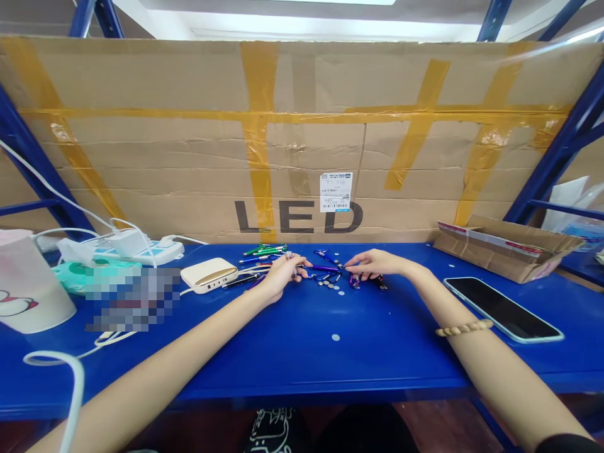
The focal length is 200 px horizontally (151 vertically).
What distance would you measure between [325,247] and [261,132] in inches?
15.37

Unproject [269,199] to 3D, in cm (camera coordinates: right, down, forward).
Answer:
(-8.2, -9.0, 49.9)

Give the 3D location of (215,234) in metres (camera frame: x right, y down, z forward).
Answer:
(-0.242, 0.028, 0.559)

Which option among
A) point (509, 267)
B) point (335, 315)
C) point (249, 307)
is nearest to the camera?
point (249, 307)

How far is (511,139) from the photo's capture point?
42.2 centimetres

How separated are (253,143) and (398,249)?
1.644 ft

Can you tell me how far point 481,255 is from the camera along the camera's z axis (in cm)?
43.4

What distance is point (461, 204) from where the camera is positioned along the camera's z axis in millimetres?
521

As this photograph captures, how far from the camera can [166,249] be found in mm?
482

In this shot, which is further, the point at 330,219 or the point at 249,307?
the point at 330,219

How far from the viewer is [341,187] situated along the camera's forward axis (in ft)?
1.562

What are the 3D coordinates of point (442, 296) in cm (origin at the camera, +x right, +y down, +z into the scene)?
(18.7, 12.2, 25.8)

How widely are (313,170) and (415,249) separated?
393mm

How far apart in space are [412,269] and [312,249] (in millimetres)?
280

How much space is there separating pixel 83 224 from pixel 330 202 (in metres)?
0.635

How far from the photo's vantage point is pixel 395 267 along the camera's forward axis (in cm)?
30.7

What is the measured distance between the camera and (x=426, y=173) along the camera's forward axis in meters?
0.462

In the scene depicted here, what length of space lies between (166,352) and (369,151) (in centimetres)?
53.6

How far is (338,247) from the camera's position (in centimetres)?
54.7

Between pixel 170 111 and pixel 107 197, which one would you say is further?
pixel 107 197

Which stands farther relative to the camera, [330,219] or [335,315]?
[330,219]

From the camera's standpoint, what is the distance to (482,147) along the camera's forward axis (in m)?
0.427

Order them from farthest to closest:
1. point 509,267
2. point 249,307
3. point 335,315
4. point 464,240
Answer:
point 464,240, point 509,267, point 335,315, point 249,307
